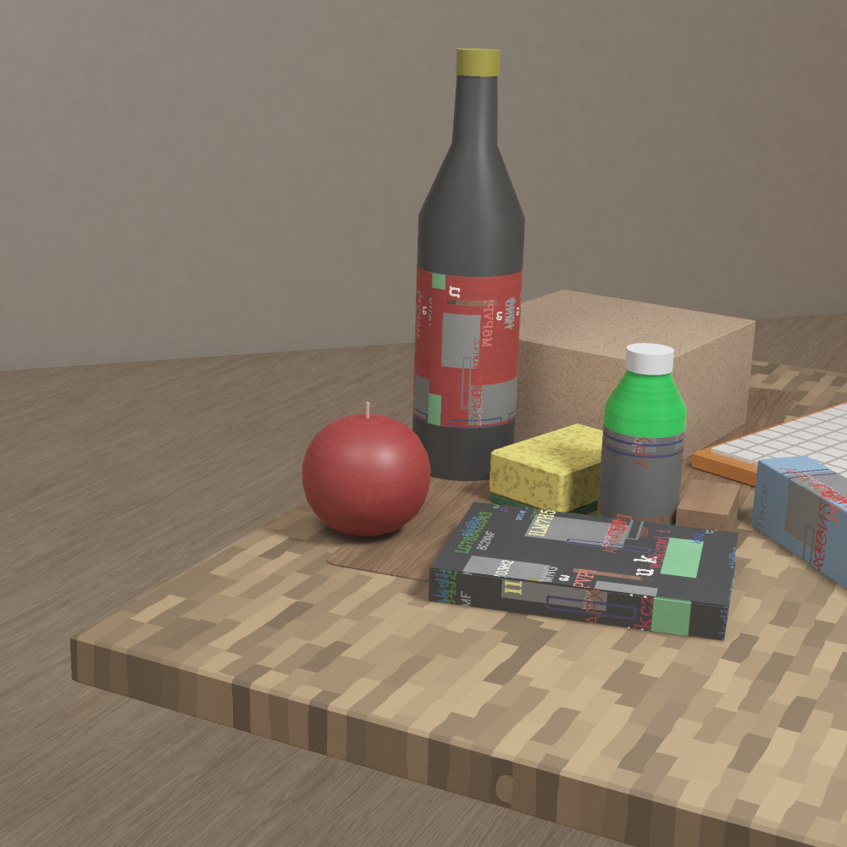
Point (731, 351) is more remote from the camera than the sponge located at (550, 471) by 18 cm.
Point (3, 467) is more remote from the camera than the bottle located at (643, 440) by 249 cm.
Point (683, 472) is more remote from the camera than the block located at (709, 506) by 15 cm.
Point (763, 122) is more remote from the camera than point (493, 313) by 390 cm.
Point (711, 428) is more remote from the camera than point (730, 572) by 30 cm.
